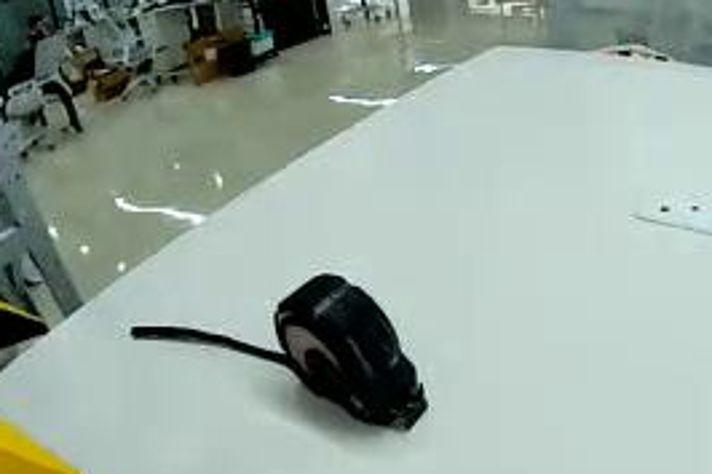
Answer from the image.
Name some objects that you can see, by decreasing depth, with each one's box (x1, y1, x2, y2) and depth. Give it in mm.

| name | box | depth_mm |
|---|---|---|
| cardboard box | [185, 27, 246, 86] | 4382 |
| white office chair | [3, 35, 70, 153] | 3693 |
| black tape measure | [131, 273, 428, 431] | 335 |

